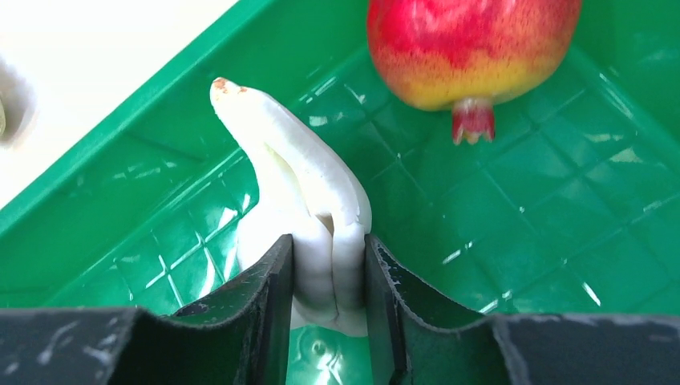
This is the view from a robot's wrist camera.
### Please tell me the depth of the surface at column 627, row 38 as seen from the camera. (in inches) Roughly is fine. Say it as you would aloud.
Five inches.

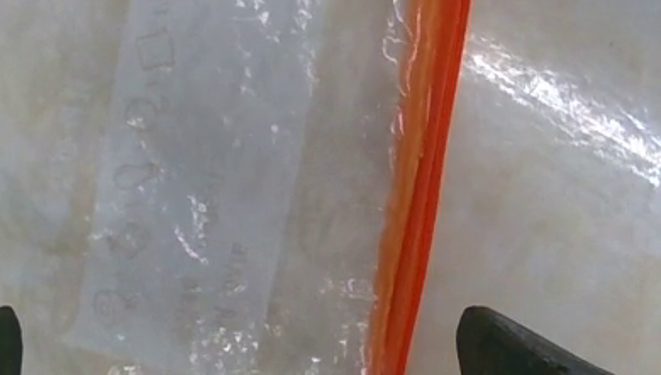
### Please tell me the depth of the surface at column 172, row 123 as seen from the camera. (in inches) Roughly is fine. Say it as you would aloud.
Eight inches.

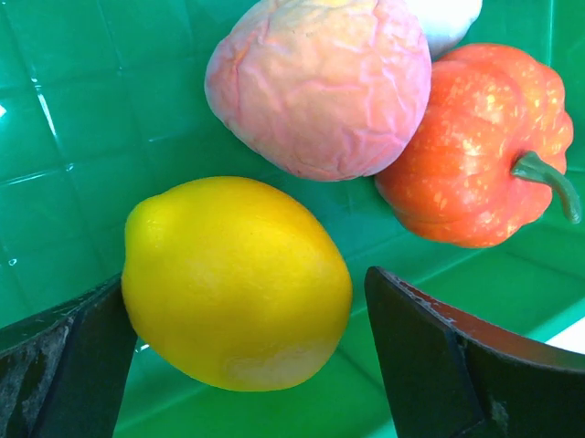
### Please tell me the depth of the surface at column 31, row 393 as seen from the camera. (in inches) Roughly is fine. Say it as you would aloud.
Three inches.

